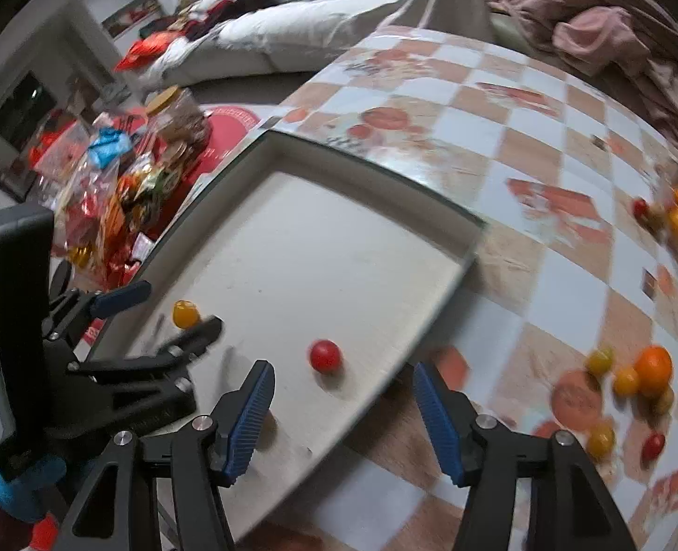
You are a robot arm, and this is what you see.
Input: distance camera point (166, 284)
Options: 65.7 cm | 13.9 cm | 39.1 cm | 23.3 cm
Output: 23.3 cm
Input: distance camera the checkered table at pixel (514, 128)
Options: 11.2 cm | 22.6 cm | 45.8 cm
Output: 22.6 cm
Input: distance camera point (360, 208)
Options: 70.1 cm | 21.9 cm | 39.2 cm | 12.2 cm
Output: 21.9 cm
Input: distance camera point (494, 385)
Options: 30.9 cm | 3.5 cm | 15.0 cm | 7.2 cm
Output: 15.0 cm
